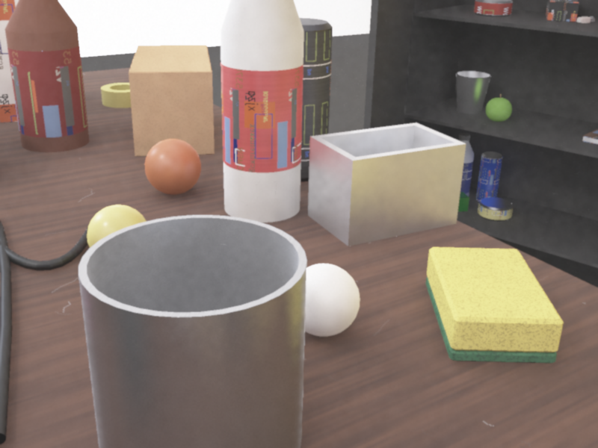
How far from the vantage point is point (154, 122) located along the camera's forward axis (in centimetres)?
65.9

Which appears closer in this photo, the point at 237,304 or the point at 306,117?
the point at 237,304

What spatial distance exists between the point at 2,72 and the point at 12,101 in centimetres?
3.2

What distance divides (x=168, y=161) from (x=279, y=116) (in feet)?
0.35

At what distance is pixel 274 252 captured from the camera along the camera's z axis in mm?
308

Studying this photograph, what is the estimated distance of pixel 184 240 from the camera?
320 mm

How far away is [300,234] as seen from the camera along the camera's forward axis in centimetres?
51.4

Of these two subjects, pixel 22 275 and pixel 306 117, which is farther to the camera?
pixel 306 117

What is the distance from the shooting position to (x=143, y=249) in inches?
12.26

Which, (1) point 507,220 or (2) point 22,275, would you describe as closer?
(2) point 22,275

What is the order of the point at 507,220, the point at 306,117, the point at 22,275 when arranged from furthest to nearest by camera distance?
the point at 507,220
the point at 306,117
the point at 22,275

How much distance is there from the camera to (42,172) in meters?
0.62

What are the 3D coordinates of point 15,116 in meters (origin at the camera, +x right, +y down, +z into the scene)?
(-0.311, -0.118, 0.768)

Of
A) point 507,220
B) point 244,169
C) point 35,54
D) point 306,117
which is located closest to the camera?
point 244,169

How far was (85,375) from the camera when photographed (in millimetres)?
351

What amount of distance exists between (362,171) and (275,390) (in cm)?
23.8

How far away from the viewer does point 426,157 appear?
19.68 inches

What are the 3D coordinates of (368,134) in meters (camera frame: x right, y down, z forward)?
(0.054, -0.069, 0.538)

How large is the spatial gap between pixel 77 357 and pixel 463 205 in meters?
1.55

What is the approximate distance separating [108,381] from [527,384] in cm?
20.8

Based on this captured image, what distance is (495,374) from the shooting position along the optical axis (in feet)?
1.18

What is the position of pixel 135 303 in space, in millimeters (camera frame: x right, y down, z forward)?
(-74, 36, 317)
